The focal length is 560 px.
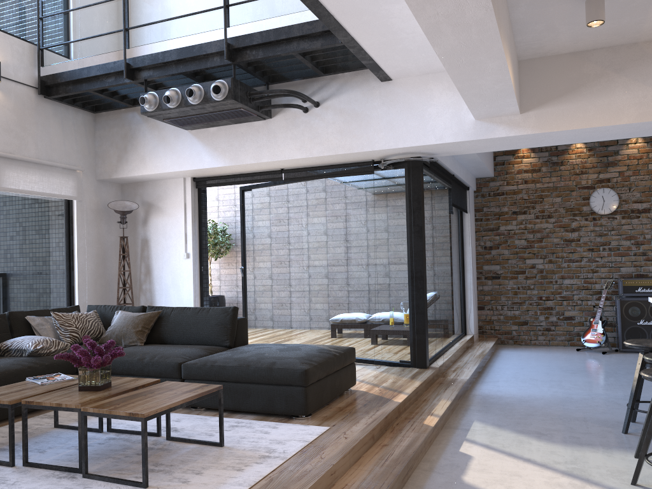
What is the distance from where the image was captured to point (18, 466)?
299 cm

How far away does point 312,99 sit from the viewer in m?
5.20

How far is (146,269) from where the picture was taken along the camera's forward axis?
657cm

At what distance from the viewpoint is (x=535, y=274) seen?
7.96m

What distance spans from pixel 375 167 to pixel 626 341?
2.84 m

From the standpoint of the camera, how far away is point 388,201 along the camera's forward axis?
572 cm

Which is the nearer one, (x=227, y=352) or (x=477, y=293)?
(x=227, y=352)

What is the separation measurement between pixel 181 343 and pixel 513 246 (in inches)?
201

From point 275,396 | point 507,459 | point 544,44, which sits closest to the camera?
point 507,459

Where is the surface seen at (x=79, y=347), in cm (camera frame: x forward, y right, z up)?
(314, -137, -53)

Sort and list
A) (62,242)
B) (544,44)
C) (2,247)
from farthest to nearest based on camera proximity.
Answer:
(62,242), (2,247), (544,44)

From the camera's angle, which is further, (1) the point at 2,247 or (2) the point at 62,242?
(2) the point at 62,242

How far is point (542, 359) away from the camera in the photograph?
689cm

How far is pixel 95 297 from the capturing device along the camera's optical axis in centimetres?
629

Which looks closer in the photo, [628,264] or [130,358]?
[130,358]

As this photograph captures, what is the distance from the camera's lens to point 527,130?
462 centimetres

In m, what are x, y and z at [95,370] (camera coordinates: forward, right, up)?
(3.17, -1.30, -0.66)

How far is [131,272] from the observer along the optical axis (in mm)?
6648

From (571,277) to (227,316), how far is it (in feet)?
16.9

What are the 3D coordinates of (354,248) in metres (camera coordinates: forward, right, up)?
(5.99, 0.30, 0.05)

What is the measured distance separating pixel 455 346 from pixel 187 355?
11.9 feet

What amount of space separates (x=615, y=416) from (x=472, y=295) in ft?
11.6

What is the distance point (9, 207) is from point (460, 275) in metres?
5.46
